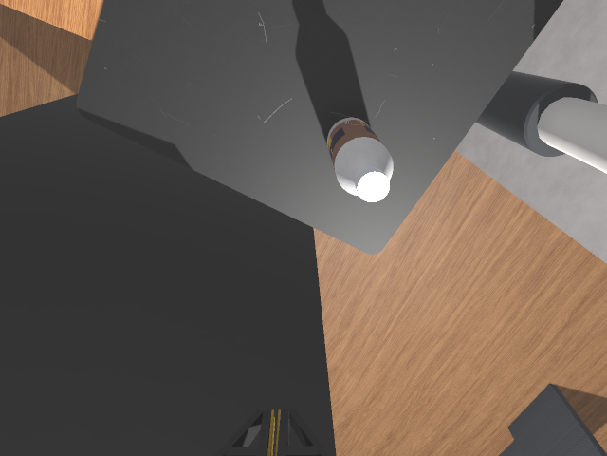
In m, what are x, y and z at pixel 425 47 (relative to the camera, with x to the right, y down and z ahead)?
(0.143, -0.211, 0.460)

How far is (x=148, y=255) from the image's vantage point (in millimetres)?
734

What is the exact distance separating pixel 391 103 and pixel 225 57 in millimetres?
207

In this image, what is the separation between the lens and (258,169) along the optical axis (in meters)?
0.522

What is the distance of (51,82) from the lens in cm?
132.3

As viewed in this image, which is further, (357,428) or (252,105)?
(357,428)

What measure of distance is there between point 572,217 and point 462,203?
3.111ft

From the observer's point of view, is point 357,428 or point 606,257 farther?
point 357,428

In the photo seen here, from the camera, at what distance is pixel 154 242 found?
0.773 m

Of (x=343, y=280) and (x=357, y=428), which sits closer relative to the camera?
(x=343, y=280)

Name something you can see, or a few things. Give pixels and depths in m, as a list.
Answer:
- bottle (359,160): 0.377 m

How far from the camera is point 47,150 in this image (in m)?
0.919

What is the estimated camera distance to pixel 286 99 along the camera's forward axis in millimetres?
482

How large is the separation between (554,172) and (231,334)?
635 millimetres

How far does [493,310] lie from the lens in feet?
5.932

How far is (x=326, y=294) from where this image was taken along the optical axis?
1745 millimetres

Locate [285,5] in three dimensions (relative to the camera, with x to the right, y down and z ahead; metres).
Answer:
(-0.021, -0.248, 0.437)

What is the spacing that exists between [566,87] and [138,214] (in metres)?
0.774
